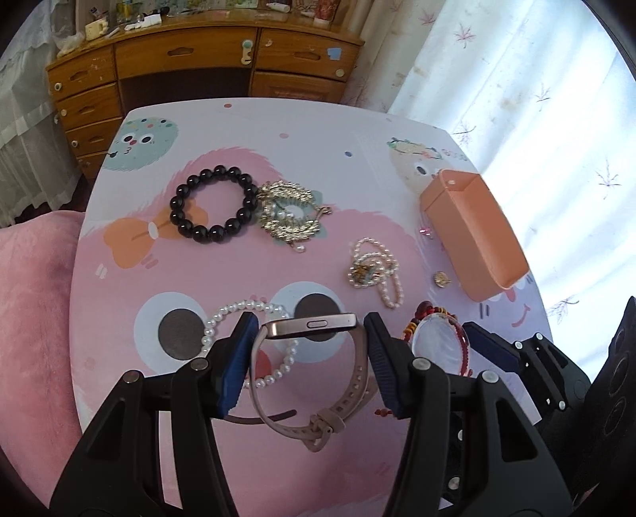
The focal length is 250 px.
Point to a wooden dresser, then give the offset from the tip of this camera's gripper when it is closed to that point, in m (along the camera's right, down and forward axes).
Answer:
(199, 68), offset (-0.374, -0.638, 0.451)

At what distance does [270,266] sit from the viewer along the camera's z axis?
21.4 centimetres

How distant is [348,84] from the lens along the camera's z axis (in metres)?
0.762

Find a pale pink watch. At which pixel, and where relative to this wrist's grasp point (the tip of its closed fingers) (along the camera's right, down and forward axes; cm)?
[312, 325], offset (0.1, -0.1, -2.5)

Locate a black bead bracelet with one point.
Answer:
[213,209]

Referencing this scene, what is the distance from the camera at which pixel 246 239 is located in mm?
221

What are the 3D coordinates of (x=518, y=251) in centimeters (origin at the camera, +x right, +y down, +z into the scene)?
(31.4, 0.4, 27.2)

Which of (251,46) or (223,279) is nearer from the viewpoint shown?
(223,279)

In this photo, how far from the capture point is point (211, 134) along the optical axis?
27.9cm

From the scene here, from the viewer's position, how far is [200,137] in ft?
0.890

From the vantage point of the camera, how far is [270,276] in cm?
20.9

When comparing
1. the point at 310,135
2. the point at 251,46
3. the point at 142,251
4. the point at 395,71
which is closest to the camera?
the point at 142,251

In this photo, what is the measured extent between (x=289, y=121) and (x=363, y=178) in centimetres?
14.3

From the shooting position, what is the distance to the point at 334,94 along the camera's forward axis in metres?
0.792

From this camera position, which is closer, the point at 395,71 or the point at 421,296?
the point at 421,296

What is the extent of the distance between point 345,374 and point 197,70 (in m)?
0.910

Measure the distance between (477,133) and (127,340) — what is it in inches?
26.53

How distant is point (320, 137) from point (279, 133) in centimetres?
6.0

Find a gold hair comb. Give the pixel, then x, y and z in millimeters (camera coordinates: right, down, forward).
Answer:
(288, 217), at (-23, -32, 240)

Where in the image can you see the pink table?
[131,302]

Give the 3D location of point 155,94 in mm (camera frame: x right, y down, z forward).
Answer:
(-574, -567, 623)

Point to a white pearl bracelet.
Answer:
[223, 322]

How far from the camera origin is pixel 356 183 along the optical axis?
29.4cm
